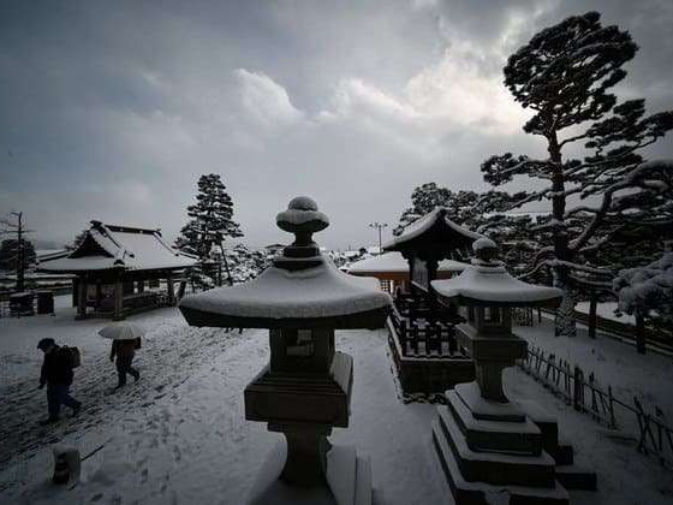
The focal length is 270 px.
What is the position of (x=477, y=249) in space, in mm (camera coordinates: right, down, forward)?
(2416, -43, 4766)

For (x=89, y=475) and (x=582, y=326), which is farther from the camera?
(x=582, y=326)

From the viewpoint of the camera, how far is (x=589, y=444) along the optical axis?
16.9 feet

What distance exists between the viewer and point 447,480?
4.32m

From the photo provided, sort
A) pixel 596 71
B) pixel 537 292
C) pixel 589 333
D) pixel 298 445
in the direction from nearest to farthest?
1. pixel 298 445
2. pixel 537 292
3. pixel 596 71
4. pixel 589 333

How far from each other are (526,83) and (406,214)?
14.0 meters

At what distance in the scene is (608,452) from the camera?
4.92 m

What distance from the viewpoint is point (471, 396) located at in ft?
15.6

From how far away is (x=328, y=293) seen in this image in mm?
2455

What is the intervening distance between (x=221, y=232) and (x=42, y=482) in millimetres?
20297

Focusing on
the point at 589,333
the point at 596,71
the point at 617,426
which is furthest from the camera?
the point at 589,333

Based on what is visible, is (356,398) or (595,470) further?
(356,398)

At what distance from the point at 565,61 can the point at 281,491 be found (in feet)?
47.4

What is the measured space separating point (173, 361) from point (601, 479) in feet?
37.2

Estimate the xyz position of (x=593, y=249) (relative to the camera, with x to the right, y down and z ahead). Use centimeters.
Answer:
(910, -9, 996)

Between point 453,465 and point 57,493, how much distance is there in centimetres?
609

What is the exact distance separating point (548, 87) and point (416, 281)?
28.6 ft

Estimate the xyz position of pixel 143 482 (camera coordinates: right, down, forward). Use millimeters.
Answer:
(-3134, 3727, 4304)

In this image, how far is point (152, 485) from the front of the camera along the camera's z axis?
14.0 ft

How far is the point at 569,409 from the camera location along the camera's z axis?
20.7ft

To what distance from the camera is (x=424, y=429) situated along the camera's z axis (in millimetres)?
5581

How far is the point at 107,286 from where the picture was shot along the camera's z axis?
19005mm
